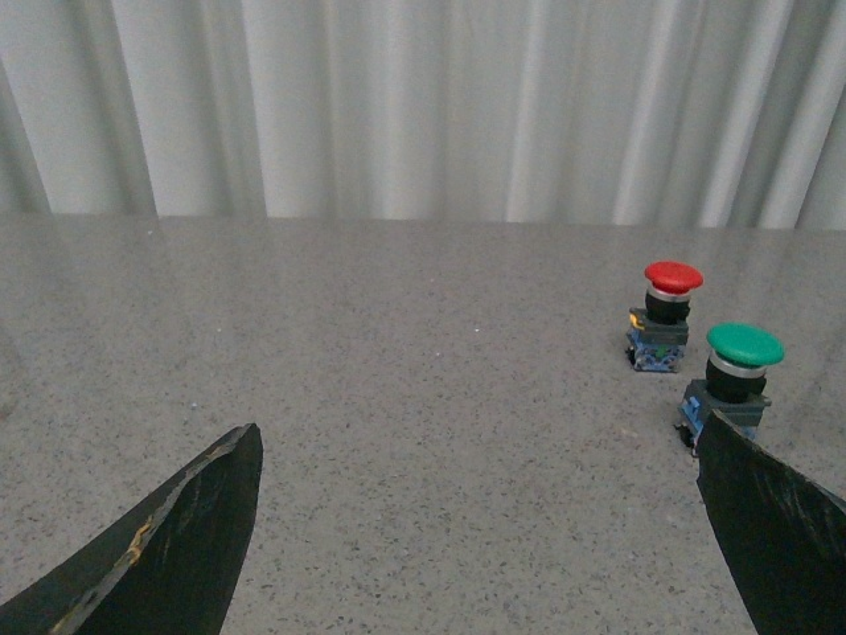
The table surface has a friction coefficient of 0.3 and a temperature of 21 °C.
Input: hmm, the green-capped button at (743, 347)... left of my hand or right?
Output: right
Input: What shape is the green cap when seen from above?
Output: The green cap is round.
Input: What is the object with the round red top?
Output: a push button
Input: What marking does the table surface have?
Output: small speckles
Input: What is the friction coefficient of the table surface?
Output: The table surface's friction coefficient is 0.3.
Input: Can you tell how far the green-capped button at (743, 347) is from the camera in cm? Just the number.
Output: 28.3
